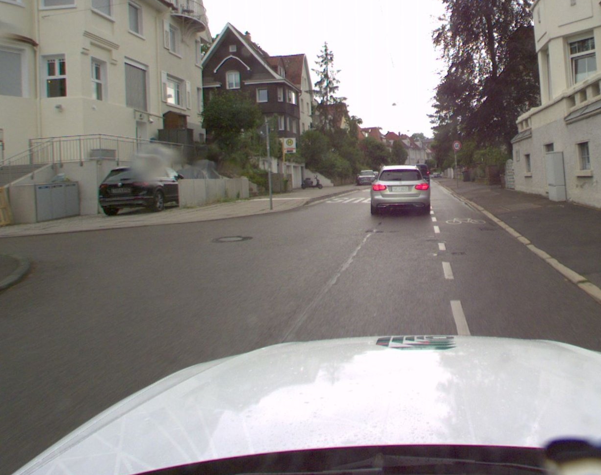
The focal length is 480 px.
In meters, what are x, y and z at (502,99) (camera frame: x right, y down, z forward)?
(9.21, -6.10, 19.93)

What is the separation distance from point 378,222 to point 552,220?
4366mm

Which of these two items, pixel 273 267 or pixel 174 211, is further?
pixel 174 211

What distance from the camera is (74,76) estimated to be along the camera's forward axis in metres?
21.7

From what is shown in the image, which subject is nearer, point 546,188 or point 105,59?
point 546,188

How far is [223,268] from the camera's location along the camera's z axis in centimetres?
724

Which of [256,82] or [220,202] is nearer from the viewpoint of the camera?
[220,202]

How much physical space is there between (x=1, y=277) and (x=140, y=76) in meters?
21.2

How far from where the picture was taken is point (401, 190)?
506 inches

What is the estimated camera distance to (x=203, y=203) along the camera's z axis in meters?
20.6

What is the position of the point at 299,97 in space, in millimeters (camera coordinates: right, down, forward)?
(-35, -16502, 57064)

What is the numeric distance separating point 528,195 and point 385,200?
624 cm

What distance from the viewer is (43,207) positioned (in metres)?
18.3

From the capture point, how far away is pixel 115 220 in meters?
16.6

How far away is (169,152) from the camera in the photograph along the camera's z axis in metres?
24.7

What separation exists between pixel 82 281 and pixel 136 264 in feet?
3.27

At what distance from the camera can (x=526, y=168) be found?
17.0m

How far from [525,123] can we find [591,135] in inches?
290

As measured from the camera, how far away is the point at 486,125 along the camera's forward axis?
21492mm

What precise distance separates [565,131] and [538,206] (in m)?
2.26

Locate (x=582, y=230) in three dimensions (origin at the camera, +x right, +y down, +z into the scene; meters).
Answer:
(5.05, -0.03, 7.81)

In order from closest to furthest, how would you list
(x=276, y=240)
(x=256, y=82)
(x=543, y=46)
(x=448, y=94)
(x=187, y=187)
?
(x=276, y=240) < (x=543, y=46) < (x=187, y=187) < (x=448, y=94) < (x=256, y=82)

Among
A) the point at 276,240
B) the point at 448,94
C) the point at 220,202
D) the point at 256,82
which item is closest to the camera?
the point at 276,240
